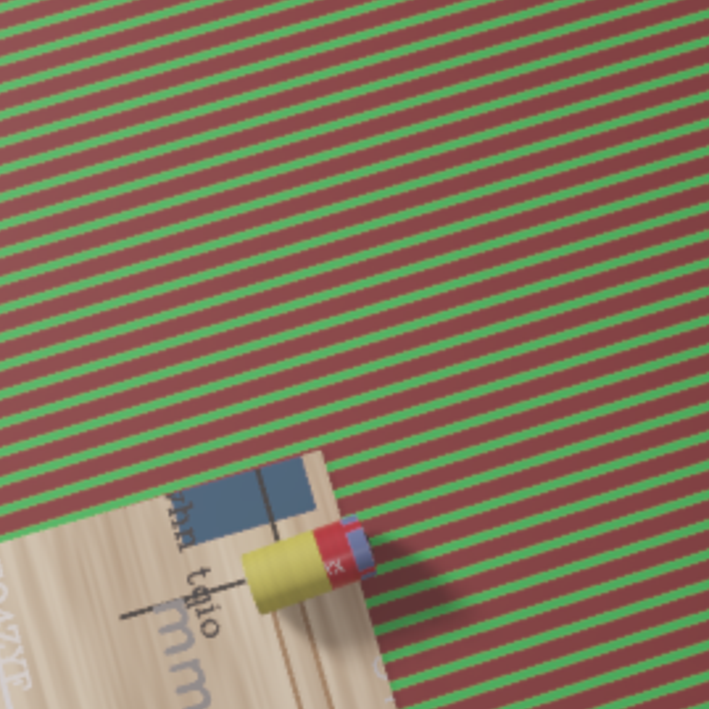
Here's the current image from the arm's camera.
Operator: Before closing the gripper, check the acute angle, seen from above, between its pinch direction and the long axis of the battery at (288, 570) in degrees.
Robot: Approx. 21 deg.
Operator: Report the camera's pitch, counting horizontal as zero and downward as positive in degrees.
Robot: Approx. 80 deg.
